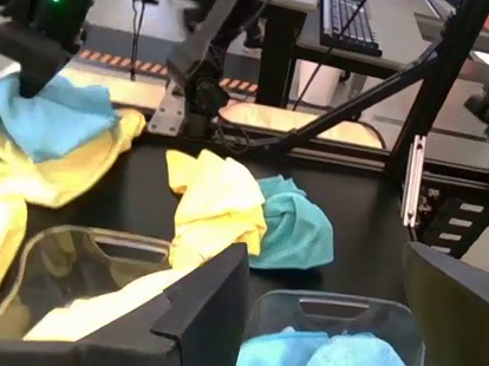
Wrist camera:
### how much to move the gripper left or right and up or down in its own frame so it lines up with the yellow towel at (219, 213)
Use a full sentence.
It's 9.8 cm left and 11.7 cm down in the gripper's frame.

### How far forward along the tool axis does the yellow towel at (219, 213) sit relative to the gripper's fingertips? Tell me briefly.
Still 33.1 cm.

